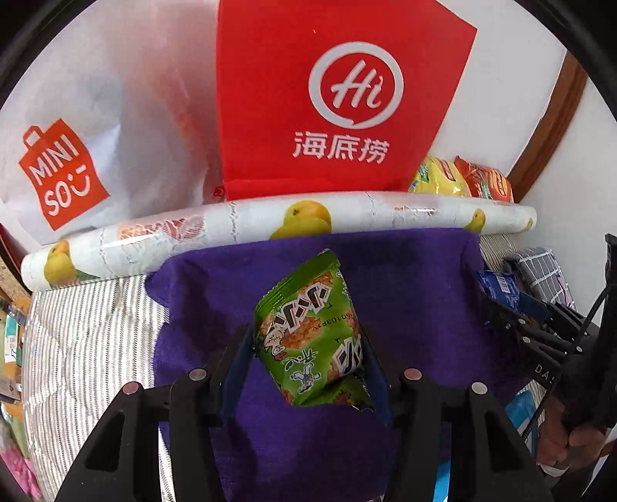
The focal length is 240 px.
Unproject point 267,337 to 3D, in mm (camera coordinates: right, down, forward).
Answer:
(-16, 30, 99)

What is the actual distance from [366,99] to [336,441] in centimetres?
27.2

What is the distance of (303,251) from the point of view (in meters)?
0.204

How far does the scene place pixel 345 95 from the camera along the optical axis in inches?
6.12

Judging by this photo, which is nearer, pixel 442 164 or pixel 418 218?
pixel 418 218

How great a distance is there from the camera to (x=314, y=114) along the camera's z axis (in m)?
0.168

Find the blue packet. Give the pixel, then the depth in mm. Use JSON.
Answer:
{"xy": [499, 288], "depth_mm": 167}

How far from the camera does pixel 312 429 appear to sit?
0.468 feet

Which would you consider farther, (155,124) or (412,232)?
(412,232)

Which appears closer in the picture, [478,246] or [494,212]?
[478,246]

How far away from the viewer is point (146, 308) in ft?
0.588

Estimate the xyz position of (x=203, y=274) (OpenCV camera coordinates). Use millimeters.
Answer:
(-81, 5, 180)

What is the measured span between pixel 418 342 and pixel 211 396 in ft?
0.624

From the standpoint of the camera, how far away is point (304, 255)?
205 mm

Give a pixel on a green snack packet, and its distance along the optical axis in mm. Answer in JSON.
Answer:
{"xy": [312, 332], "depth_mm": 92}

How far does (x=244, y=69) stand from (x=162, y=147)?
9.1cm

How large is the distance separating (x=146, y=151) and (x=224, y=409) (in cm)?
18.6

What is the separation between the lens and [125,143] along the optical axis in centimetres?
11.8

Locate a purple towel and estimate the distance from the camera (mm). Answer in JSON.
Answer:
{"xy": [405, 294], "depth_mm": 222}

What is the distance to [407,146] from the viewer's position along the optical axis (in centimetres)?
20.9
